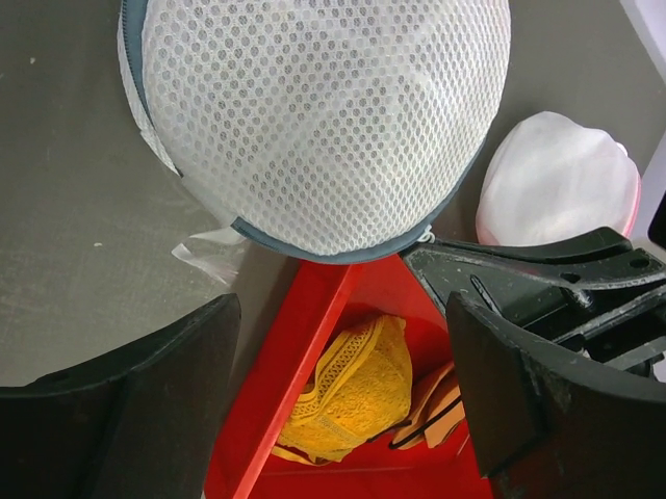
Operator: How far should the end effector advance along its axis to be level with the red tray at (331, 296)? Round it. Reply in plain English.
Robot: About 0.07 meters.
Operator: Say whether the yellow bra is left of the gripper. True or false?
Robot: False
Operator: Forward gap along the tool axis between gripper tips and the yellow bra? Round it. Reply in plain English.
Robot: I'd say 0.05 meters.
